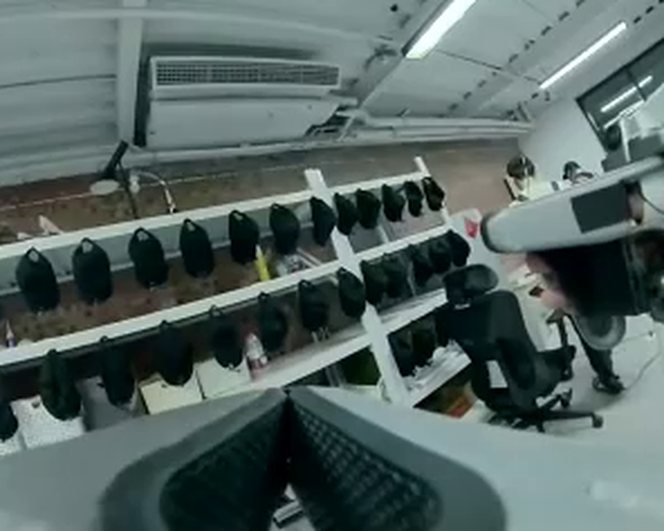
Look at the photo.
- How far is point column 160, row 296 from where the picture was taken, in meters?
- approximately 1.805 meters
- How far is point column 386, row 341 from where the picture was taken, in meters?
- approximately 1.814 meters
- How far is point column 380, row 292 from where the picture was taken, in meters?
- approximately 1.816 meters
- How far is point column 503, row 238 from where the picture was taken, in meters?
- approximately 0.165 meters
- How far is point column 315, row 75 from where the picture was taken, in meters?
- approximately 1.884 meters
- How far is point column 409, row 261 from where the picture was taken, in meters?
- approximately 2.062 meters
